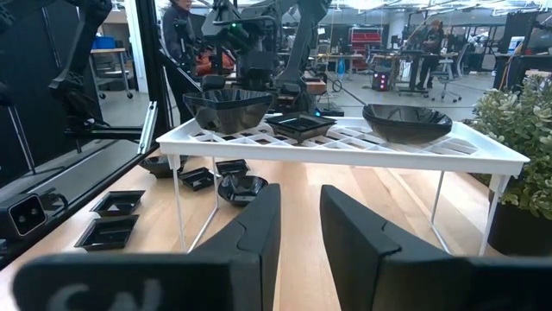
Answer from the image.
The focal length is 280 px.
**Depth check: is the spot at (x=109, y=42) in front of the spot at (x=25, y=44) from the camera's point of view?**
No.

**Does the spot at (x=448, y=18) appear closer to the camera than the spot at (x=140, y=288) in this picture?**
No.

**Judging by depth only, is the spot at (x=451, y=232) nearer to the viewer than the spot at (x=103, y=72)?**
Yes.

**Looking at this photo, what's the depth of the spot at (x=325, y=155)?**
It's roughly 0.9 feet from the lens.

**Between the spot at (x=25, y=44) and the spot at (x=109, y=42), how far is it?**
~5.4 feet

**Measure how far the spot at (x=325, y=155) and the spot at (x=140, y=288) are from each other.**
About 0.8 feet, straight-line.

